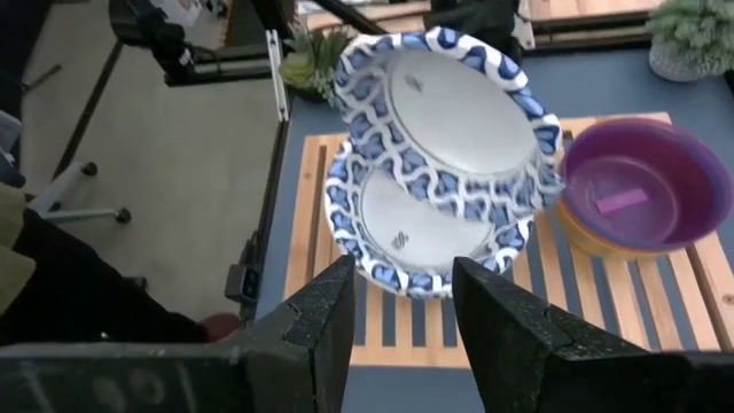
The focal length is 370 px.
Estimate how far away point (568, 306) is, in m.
0.323
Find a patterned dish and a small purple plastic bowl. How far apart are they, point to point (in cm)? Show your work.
Patterned dish: at (404, 240), depth ≈ 34.9 cm
Small purple plastic bowl: at (648, 184), depth ≈ 32.6 cm
Offset across the image ≈ 22.2 cm
Depth offset = 34.9 - 32.6 = 2.3 cm
Total distance = sqrt(offset across the image^2 + depth offset^2) = sqrt(22.2^2 + 2.3^2) = 22.3 cm
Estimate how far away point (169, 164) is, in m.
1.857
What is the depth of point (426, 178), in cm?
34.1
